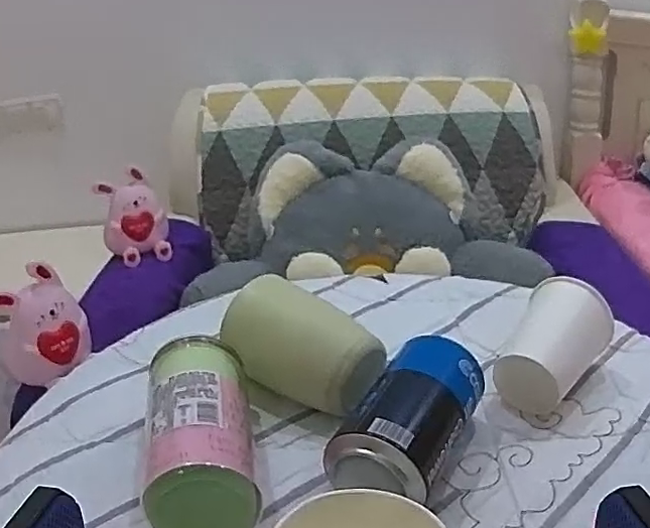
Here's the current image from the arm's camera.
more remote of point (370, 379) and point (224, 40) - point (224, 40)
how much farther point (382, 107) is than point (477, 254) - 0.16 m
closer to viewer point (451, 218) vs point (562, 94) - point (451, 218)
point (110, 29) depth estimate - 1.26 m
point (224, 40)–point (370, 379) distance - 1.05 m
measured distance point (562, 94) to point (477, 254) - 0.51 m
